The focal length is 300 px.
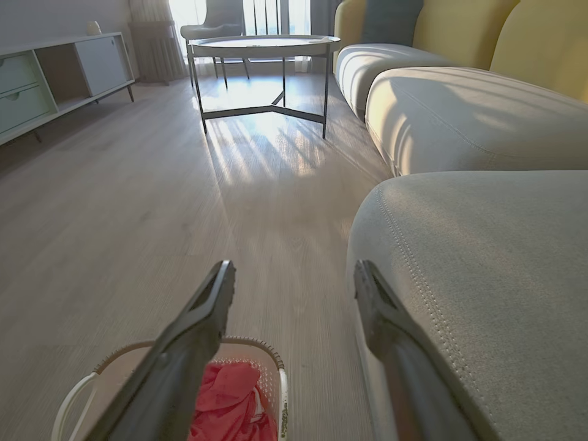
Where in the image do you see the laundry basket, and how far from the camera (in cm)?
(268, 361), 46.8 cm

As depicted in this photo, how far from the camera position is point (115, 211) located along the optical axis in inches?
44.16

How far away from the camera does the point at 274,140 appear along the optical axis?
169.6 cm

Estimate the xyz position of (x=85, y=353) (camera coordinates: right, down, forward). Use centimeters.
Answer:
(-45.2, 28.7, 63.5)

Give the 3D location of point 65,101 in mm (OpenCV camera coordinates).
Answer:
(-1488, -776, 1894)

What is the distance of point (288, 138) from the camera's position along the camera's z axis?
5.661ft

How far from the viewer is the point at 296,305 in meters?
0.725

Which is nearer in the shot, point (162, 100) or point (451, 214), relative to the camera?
point (451, 214)

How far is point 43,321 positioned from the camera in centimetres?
70.7

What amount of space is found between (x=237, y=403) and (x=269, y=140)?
1445mm

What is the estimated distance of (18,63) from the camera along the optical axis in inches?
57.38

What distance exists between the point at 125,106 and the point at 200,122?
3.219 ft

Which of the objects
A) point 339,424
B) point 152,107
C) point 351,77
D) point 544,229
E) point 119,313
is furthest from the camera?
point 152,107

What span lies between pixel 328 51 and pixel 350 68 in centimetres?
59.7

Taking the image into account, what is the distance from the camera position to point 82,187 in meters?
1.284

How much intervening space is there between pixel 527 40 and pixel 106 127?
7.982 ft

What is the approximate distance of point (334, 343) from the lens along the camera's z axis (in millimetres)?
637

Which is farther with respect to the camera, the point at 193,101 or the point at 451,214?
the point at 193,101
